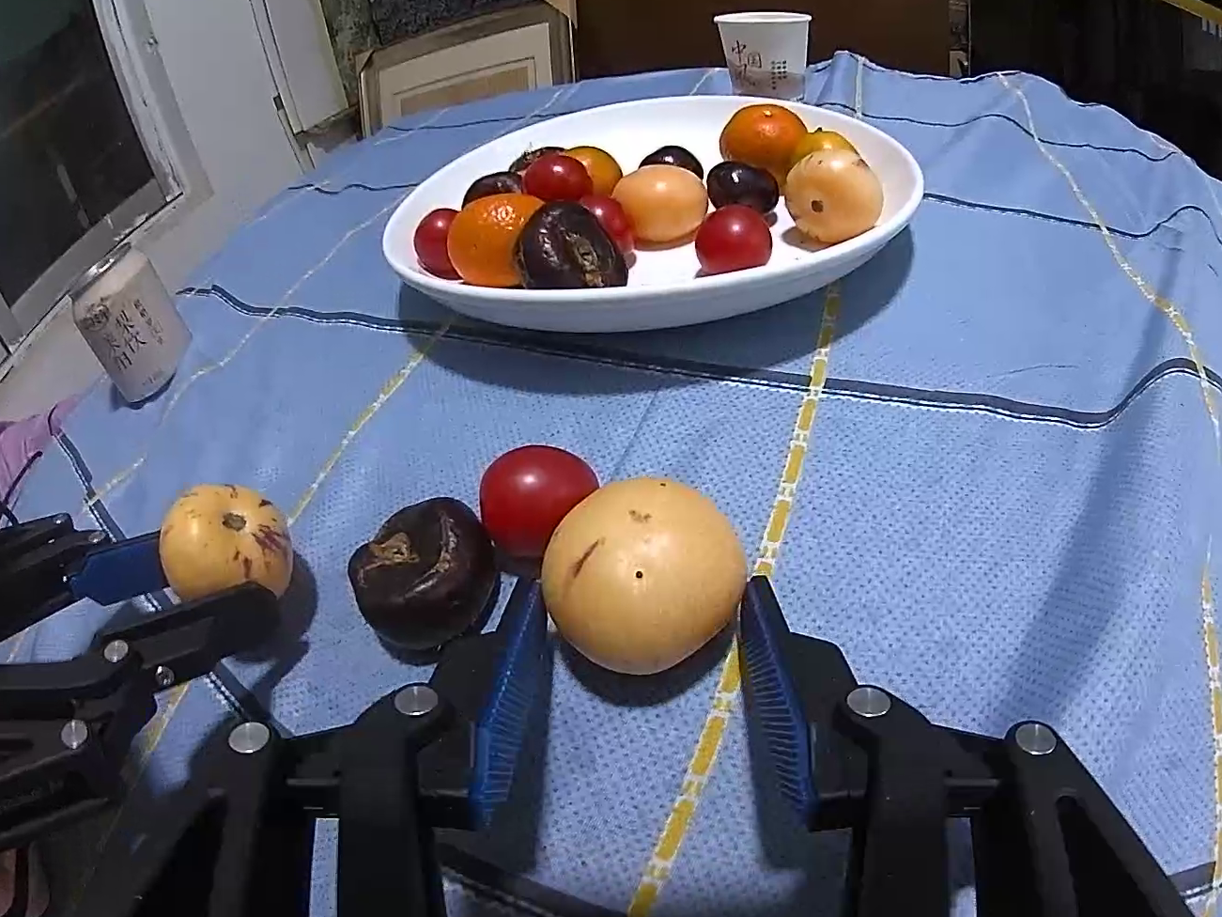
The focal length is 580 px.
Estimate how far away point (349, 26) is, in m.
1.152
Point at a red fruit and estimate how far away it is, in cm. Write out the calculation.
Pixel: (529, 489)
Edge pixels: (492, 539), (564, 450)
Span in pixels = sqrt((564 - 492)**2 + (539 - 450)**2) = 114 px
Physical span ~ 2.9 cm
Depth = focal length * physical span / span in pixels = 580 * 2.9 / 114 = 14.8 cm
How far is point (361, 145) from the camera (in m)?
0.537
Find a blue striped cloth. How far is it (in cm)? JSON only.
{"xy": [1092, 435], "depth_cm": 14.8}
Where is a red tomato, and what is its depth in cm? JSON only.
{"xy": [733, 240], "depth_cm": 19.6}
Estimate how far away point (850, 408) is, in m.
0.174
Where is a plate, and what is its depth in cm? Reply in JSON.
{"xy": [665, 290], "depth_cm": 16.5}
